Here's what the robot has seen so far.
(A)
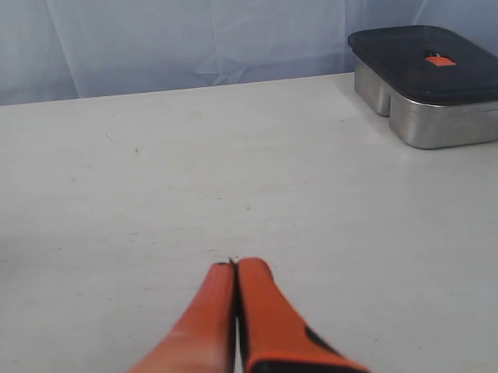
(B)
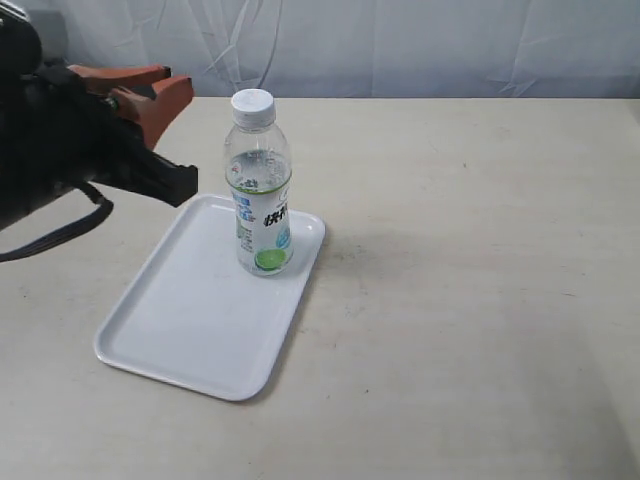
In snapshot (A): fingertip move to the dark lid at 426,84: 21 centimeters to the right / 2 centimeters up / 35 centimeters forward.
